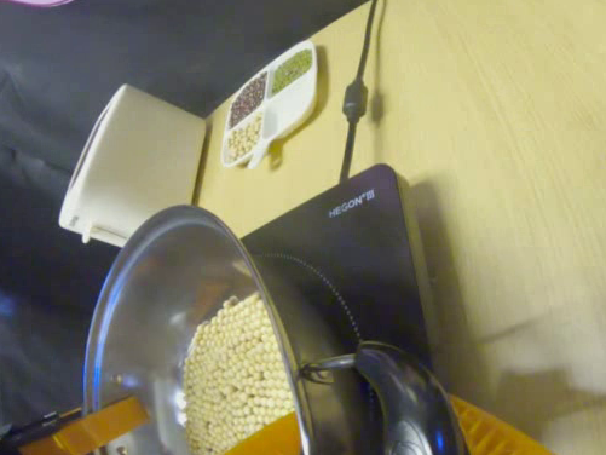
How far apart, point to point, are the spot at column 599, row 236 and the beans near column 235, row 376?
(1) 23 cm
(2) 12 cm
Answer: 1
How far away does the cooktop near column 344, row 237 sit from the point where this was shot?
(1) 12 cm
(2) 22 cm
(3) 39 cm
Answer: 2
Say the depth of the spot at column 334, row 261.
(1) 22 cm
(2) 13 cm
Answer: 1
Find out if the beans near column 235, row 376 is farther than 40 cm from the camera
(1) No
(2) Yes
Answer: 1
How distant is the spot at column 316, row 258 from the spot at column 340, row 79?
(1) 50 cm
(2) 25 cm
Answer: 2
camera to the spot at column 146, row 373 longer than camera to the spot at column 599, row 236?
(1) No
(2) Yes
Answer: 2
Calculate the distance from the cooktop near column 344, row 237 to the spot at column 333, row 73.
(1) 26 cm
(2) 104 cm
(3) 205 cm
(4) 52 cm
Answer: 1
